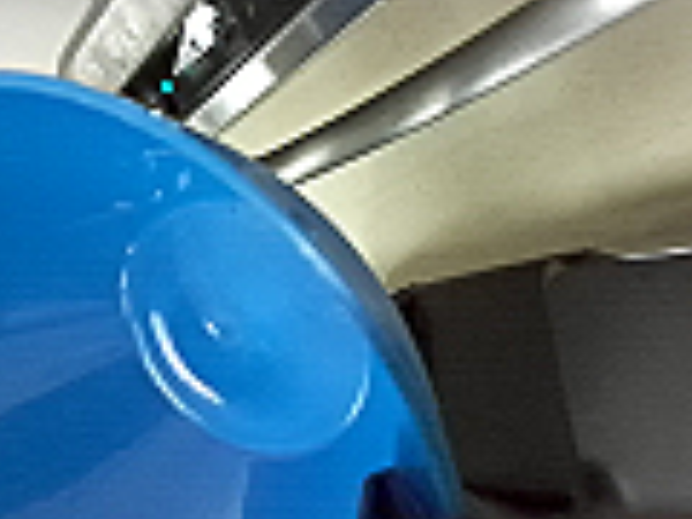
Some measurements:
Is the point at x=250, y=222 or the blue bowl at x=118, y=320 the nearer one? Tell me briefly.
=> the point at x=250, y=222
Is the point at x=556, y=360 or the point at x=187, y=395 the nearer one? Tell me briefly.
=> the point at x=187, y=395
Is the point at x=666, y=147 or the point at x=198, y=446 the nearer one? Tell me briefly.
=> the point at x=198, y=446
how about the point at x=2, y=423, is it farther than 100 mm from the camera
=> yes
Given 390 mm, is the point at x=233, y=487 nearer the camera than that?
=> yes
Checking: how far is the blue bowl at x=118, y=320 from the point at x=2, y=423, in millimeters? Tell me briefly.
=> Close to 51 mm.
